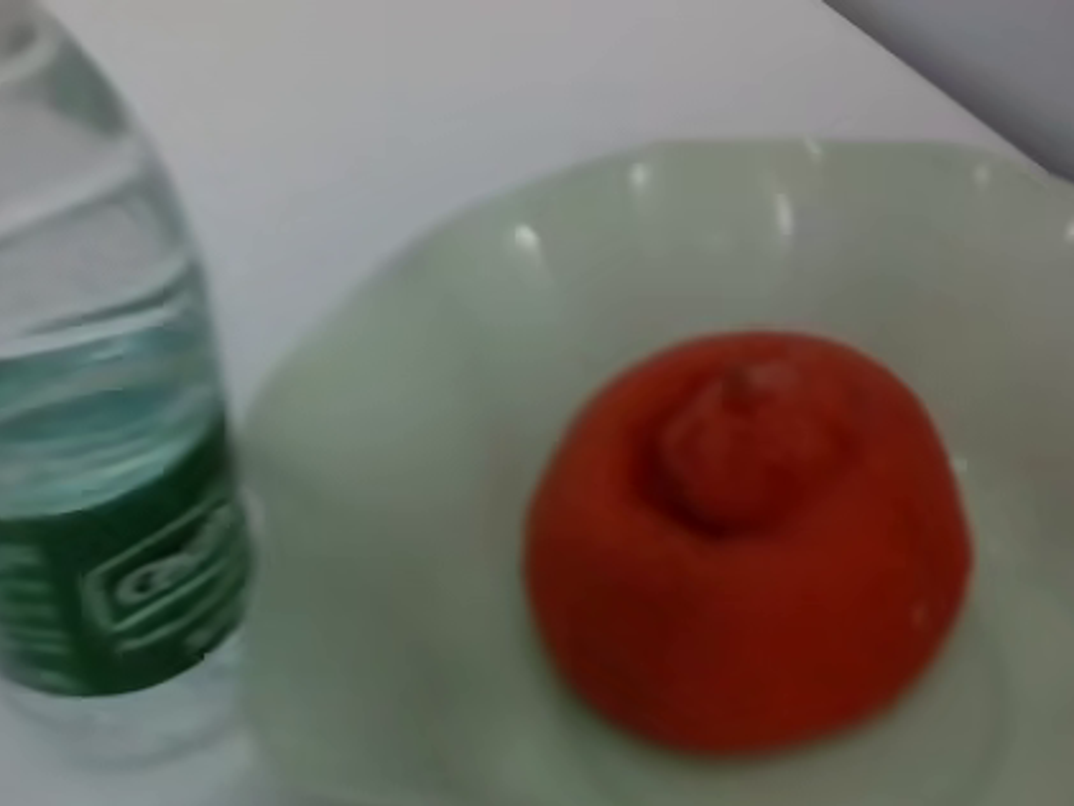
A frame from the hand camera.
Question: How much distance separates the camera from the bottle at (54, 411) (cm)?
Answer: Roughly 24 centimeters

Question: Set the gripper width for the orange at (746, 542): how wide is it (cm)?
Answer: Roughly 8 centimeters

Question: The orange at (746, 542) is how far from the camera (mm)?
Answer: Roughly 278 millimeters

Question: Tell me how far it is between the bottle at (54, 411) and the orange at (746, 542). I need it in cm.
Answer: Roughly 12 centimeters

